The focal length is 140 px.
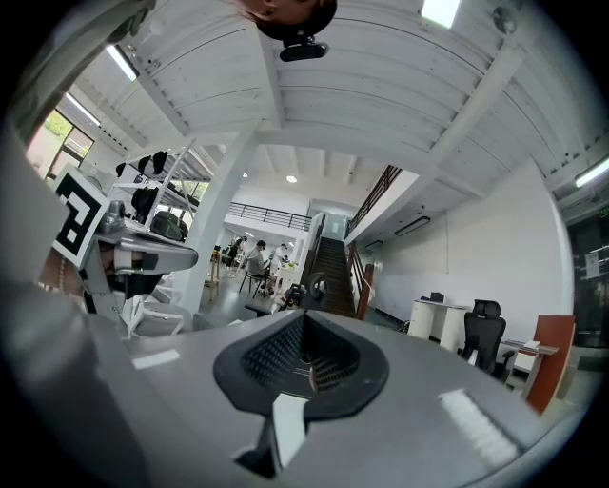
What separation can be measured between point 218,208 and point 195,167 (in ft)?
1.97

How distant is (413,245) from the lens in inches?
126.86

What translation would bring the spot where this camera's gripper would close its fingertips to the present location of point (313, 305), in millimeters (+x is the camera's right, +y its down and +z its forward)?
(34, 341, 703)

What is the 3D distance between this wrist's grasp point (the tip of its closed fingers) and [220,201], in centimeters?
162.9

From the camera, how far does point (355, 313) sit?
2.85 meters

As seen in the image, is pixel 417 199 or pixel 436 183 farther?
pixel 417 199

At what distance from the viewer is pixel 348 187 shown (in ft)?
24.69

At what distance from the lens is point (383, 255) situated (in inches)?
191.62

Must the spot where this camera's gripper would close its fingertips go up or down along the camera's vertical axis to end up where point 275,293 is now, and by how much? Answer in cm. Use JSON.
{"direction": "down", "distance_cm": 123.5}

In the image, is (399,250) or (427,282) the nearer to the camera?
(427,282)

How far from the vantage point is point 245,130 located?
1.53 meters

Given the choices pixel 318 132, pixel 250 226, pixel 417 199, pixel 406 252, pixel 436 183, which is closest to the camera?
pixel 318 132

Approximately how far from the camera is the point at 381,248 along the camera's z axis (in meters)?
5.16

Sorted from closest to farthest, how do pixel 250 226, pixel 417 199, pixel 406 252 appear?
pixel 417 199, pixel 406 252, pixel 250 226

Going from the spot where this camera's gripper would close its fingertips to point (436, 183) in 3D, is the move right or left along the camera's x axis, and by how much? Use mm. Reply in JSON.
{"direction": "right", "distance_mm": 2066}

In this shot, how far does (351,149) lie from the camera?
5.022ft

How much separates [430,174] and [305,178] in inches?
274.28

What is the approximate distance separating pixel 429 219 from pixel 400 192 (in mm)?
862

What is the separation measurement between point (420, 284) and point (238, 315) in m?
3.58

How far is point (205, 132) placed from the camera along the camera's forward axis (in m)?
1.65

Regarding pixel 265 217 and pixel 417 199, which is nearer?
pixel 417 199

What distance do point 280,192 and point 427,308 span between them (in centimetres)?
768.2

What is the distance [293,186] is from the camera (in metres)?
7.61

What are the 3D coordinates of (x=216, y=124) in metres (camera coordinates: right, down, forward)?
(-1.465, -1.824, 1.663)

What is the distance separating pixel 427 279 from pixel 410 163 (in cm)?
242.3

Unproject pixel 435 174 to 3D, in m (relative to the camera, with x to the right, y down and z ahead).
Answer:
(1.653, -0.846, 1.413)

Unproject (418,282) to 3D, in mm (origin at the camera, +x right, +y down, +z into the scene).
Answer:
(2493, 983, 2732)
